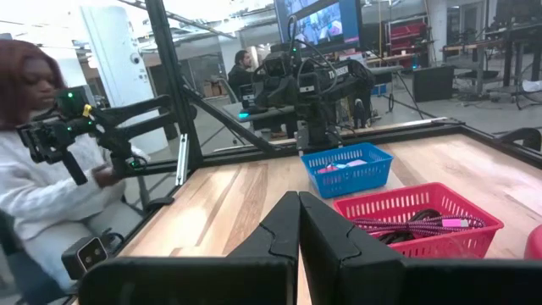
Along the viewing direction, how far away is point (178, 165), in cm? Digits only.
72.8
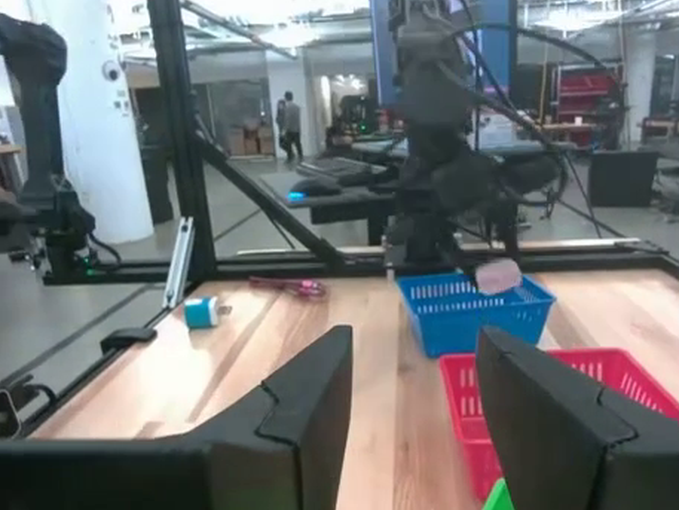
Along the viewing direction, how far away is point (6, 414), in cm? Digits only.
41.3
